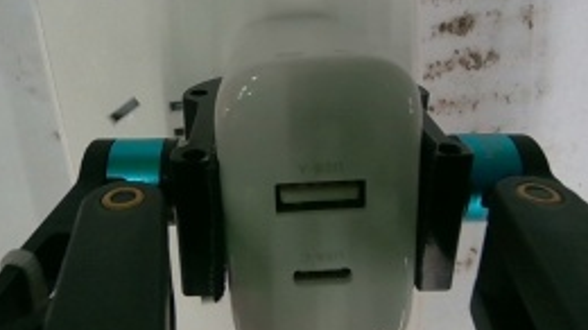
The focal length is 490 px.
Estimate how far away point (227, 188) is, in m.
0.081
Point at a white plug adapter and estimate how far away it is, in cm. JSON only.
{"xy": [317, 102], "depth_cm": 7.8}
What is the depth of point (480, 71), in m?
0.145
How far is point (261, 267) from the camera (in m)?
0.085
